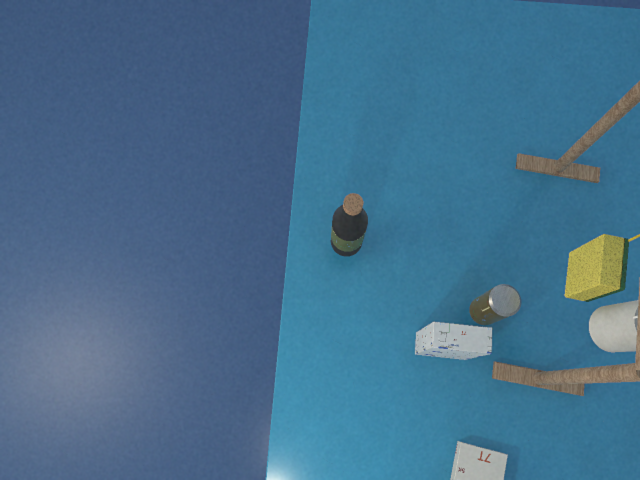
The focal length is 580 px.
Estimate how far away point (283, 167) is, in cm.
178.9
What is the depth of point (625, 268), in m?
0.783
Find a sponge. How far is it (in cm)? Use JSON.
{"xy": [597, 268], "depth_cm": 79.1}
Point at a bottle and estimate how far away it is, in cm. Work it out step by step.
Pixel: (349, 226)
Edges: (332, 223), (366, 226)
Apparent size = √((366 − 332)² + (226 − 223)²) = 34 px
Real size ≈ 5.7 cm
Depth = focal length × real size / apparent size = 580 × 5.7 / 34 = 97.2 cm
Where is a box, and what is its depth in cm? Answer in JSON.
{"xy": [453, 341], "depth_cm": 88.7}
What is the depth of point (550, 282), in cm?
108.1
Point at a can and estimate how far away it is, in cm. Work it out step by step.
Pixel: (495, 304)
Edges: (488, 291), (501, 318)
Apparent size = √((501 − 488)² + (318 − 291)²) = 30 px
Real size ≈ 4.7 cm
Depth = focal length × real size / apparent size = 580 × 4.7 / 30 = 90.9 cm
